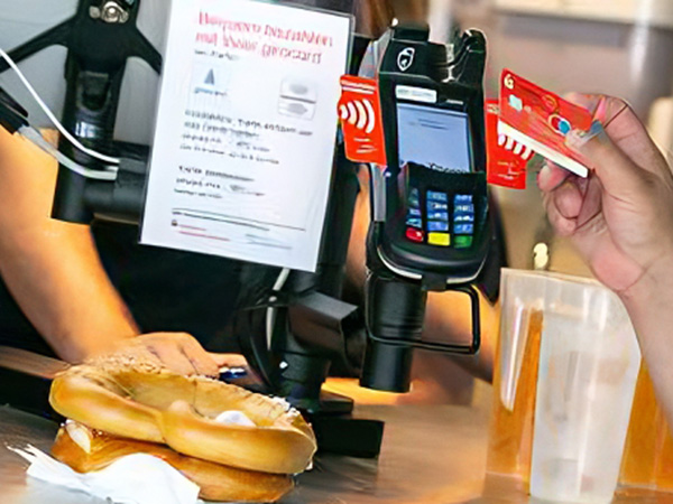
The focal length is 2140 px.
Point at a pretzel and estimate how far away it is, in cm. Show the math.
Pixel: (184, 414)
Endpoints: (54, 381), (314, 448)
Size in pixels = sqrt((314 - 54)^2 + (448 - 381)^2) = 268 px
Physical size: about 18.0 cm
Depth = focal length * physical size / size in pixels = 2140 * 18.0 / 268 = 143.7 cm
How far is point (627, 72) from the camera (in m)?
1.860
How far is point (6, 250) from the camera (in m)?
1.680
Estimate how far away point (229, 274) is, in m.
1.696
